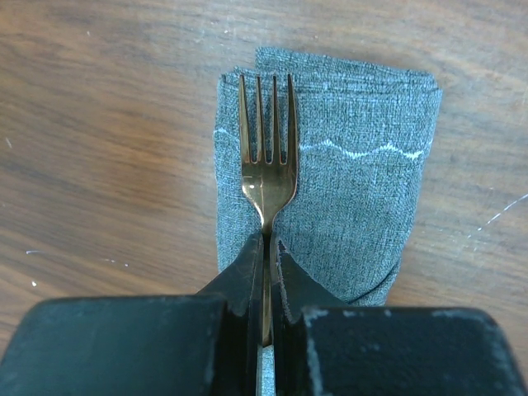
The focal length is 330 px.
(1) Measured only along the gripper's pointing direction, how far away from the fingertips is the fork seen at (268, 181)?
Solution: 0.013 m
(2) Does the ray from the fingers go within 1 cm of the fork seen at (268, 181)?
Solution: No
